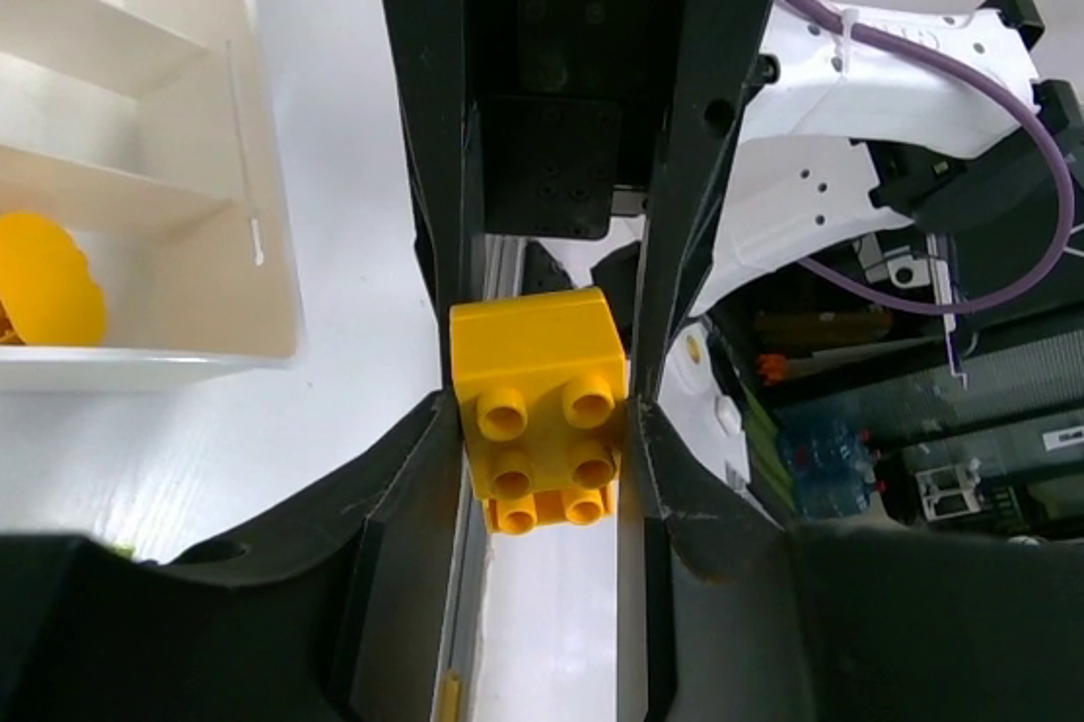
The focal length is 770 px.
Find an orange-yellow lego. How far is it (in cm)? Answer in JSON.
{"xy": [540, 380], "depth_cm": 13.9}
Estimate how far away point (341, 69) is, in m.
0.587
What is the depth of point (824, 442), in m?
4.622
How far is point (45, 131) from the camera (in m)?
0.361
